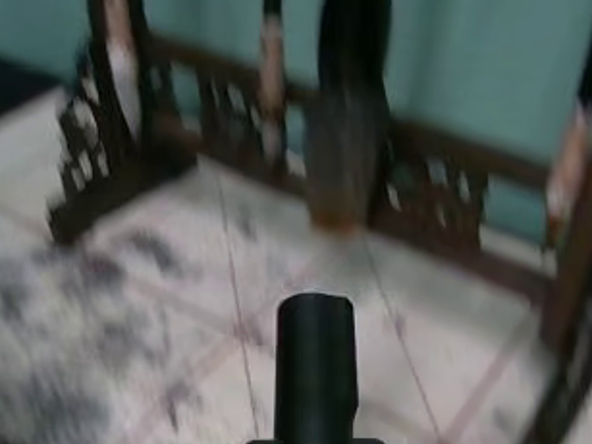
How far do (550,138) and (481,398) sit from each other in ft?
0.46

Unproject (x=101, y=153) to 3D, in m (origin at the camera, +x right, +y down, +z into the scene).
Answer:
(-0.100, -0.035, 0.390)

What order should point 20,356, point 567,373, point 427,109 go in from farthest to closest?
point 427,109, point 20,356, point 567,373

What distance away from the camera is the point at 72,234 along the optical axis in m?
0.39

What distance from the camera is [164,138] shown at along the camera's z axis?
14.70 inches

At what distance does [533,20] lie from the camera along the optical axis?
0.35m

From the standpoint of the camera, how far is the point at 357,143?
10.73 inches

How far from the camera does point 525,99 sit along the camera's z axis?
1.224 ft

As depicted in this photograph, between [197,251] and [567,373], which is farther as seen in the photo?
[197,251]

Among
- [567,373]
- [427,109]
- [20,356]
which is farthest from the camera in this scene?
[427,109]

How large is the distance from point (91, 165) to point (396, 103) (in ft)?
0.54

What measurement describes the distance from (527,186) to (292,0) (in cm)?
21.0

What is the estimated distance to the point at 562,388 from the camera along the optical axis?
26.8cm

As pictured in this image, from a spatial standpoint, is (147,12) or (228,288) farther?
(147,12)

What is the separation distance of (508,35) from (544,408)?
180 millimetres

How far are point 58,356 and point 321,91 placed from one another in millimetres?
163

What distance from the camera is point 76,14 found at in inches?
20.63

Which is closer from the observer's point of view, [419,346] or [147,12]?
[419,346]

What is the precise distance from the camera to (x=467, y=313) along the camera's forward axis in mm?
352

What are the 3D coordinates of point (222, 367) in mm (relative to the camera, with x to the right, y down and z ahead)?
(-31, 62, 323)

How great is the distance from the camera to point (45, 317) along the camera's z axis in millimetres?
347

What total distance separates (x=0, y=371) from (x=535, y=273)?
22.2 centimetres

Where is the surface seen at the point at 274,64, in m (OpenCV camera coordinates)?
(-0.008, -0.061, 0.295)
